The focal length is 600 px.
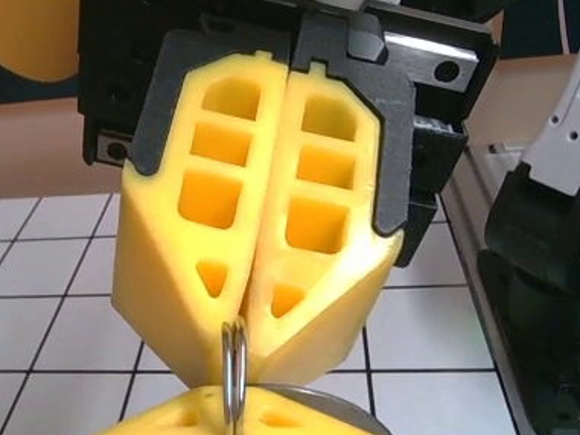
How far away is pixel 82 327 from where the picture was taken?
1.863 ft

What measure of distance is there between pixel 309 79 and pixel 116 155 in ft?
0.24

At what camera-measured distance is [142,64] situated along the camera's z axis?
14.3 cm

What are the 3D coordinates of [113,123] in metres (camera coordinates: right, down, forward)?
(-0.048, -0.025, 0.159)

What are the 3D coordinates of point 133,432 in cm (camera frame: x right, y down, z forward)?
(-2.0, 2.7, 7.5)

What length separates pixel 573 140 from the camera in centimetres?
42.0

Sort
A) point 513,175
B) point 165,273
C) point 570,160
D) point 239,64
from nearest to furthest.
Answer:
1. point 165,273
2. point 239,64
3. point 570,160
4. point 513,175

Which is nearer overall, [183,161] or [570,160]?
[183,161]

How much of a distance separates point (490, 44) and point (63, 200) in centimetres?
69.9

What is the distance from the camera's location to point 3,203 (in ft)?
2.50

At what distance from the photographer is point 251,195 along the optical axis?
0.10m

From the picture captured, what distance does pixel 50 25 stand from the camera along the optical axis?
27.78 inches

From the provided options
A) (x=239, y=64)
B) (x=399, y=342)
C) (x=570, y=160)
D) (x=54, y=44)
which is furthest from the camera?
(x=54, y=44)

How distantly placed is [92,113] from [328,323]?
3.55 inches

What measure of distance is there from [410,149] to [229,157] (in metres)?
0.04

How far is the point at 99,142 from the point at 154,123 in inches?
2.44

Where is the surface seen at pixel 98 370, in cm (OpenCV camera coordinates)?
(-17.1, 13.6, 52.2)

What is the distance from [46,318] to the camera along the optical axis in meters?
0.58

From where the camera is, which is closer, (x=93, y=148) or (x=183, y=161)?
(x=183, y=161)

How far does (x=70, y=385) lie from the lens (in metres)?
0.51

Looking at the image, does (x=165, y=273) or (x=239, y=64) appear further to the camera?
(x=239, y=64)

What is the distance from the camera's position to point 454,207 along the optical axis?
68.3cm

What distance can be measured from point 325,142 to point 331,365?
0.04 metres
